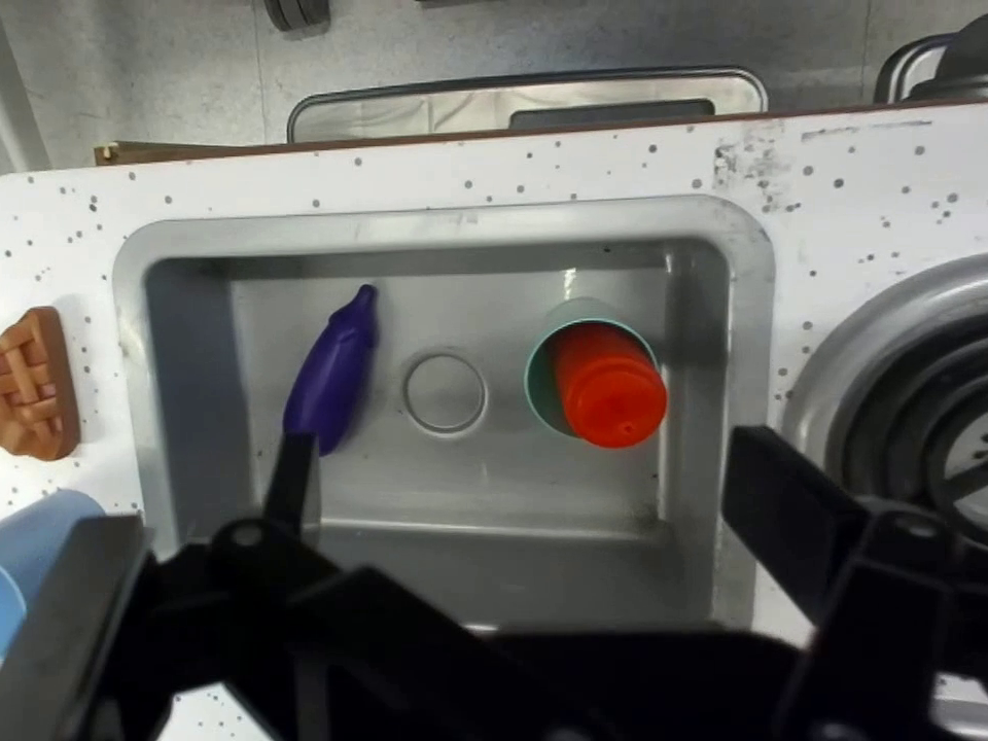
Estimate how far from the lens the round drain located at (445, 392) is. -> roughly 37.0 centimeters
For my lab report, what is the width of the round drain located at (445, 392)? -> roughly 4.1 centimeters
